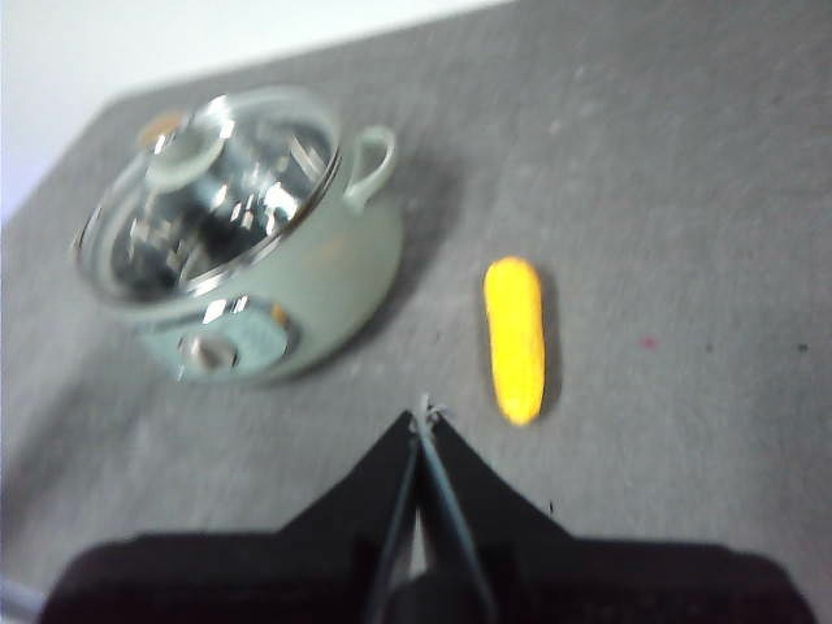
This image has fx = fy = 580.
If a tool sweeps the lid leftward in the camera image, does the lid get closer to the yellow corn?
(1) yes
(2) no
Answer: 2
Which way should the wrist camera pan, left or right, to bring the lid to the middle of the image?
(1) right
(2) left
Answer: 2
